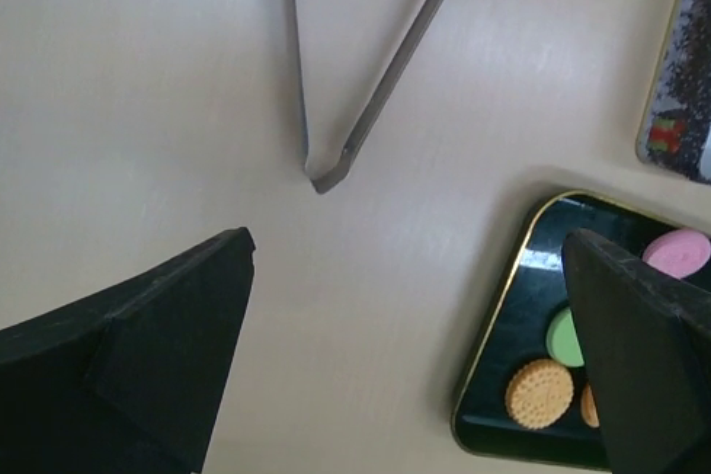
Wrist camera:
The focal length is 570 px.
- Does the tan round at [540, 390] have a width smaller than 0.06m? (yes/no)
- Yes.
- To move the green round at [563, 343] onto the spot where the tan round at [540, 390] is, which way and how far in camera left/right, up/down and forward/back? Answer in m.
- 0.015m left, 0.030m down, 0.001m back.
